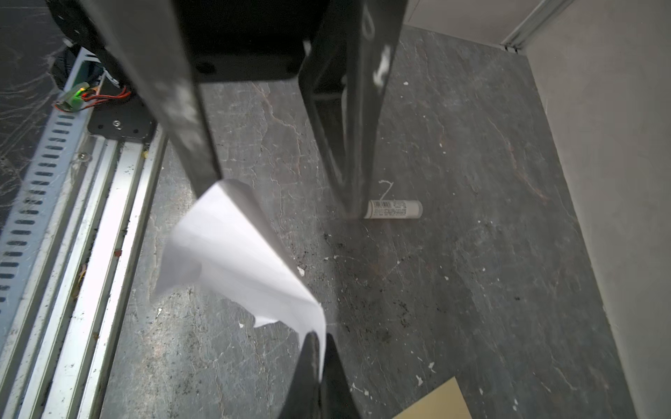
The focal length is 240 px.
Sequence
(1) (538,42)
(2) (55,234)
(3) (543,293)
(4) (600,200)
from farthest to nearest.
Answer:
(1) (538,42), (4) (600,200), (3) (543,293), (2) (55,234)

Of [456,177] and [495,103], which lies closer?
[456,177]

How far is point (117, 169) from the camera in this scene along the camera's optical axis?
29.8cm

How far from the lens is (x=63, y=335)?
0.814 feet

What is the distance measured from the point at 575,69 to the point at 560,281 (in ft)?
1.355

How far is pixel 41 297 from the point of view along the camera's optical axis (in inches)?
9.75

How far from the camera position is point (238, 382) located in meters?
0.261

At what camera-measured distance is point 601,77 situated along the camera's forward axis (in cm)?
44.6

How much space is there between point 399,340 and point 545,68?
0.659 m

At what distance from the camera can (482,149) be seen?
1.434ft

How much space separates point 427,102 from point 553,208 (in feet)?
0.963

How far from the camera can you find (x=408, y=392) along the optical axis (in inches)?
11.53

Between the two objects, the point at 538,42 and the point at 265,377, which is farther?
the point at 538,42

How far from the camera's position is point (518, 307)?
0.359m

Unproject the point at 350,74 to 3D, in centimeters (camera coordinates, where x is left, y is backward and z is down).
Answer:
(-1.0, -8.0, -4.3)

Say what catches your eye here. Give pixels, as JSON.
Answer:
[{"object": "letter", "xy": [236, 254]}]

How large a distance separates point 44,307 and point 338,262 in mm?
320

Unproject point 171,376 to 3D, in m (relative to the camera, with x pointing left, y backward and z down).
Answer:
(0.159, -0.251, 0.167)
